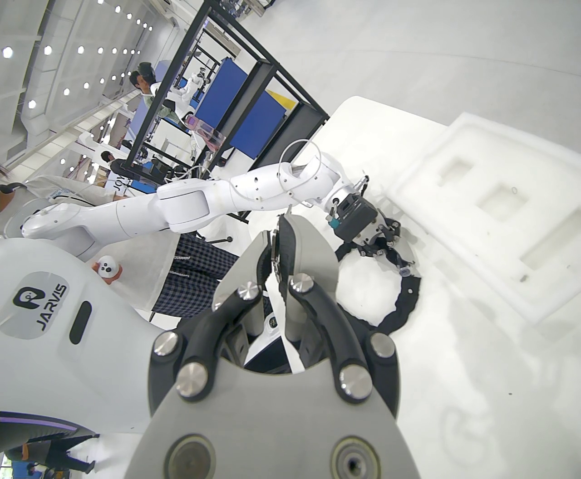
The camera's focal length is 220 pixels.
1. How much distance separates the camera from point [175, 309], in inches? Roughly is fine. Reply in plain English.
That's 36 inches.
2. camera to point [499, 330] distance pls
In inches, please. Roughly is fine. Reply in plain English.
Roughly 11 inches.
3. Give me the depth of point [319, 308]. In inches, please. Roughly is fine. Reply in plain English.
About 3 inches from the camera.
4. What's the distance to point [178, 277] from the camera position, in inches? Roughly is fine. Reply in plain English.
Looks like 35 inches.
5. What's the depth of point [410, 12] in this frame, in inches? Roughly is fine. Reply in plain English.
57 inches, roughly.
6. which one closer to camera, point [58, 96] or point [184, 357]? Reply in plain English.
Closer: point [184, 357]
